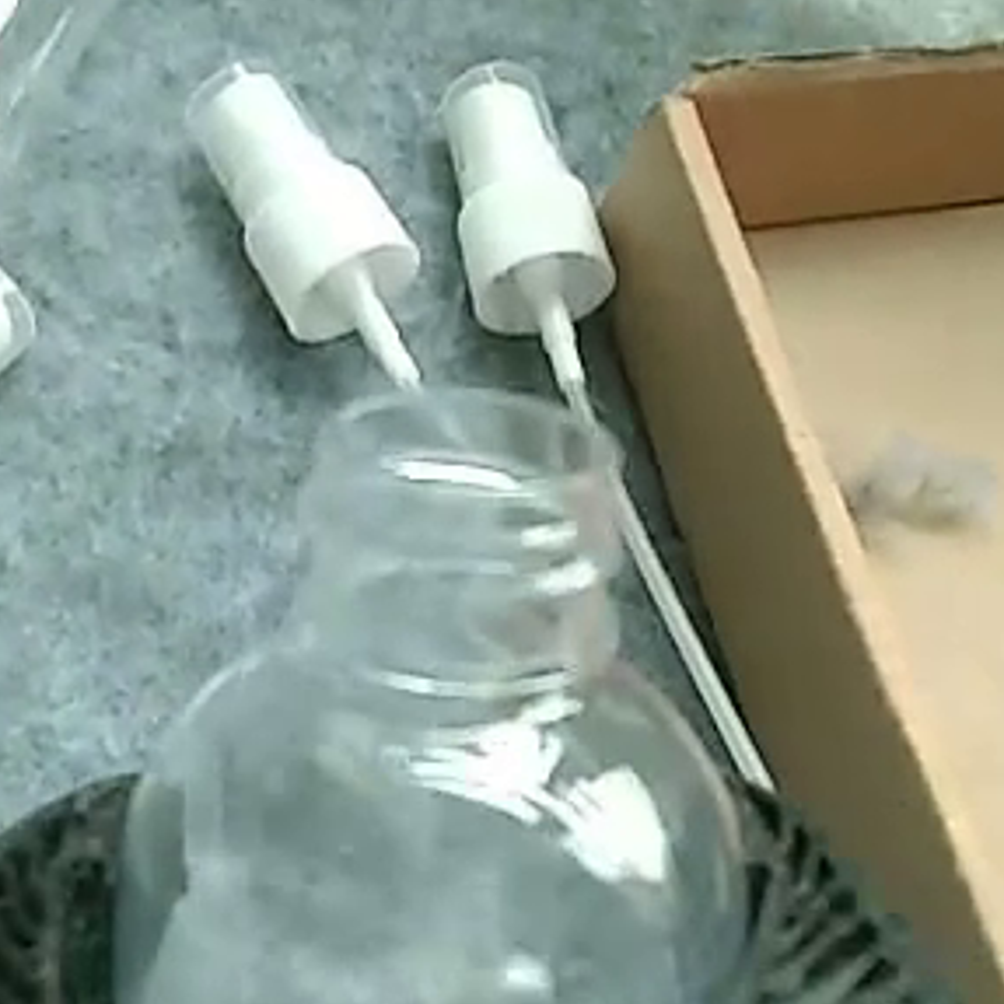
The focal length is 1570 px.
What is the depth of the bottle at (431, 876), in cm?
11.0
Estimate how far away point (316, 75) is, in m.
0.269
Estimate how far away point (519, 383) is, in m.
0.254
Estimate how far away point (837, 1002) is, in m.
0.098
